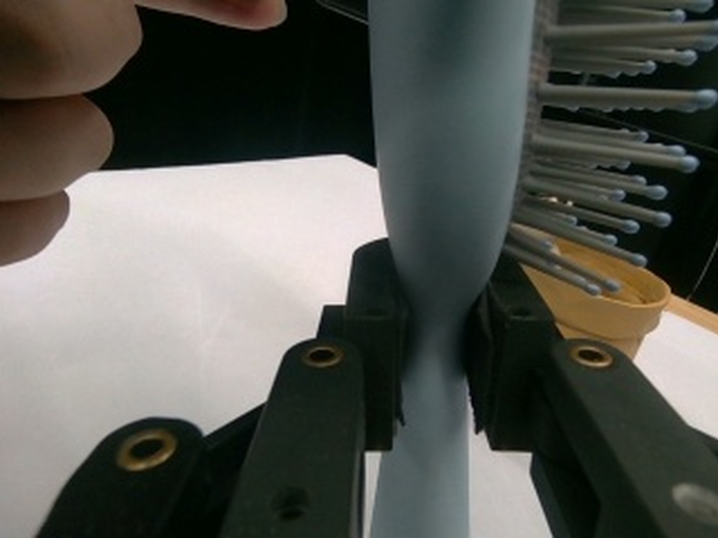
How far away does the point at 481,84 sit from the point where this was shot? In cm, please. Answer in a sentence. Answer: Looking through the camera, the point at 481,84 is about 6.5cm away.
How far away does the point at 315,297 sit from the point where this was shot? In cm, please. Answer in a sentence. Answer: Looking through the camera, the point at 315,297 is about 30.5cm away.
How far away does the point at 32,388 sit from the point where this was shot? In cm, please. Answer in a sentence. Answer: Looking through the camera, the point at 32,388 is about 20.7cm away.
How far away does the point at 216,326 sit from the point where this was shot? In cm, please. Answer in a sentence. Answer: Looking through the camera, the point at 216,326 is about 26.3cm away.
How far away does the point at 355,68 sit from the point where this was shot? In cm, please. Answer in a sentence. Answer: Looking through the camera, the point at 355,68 is about 139.5cm away.
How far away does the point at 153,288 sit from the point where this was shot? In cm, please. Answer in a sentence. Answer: Looking through the camera, the point at 153,288 is about 28.4cm away.
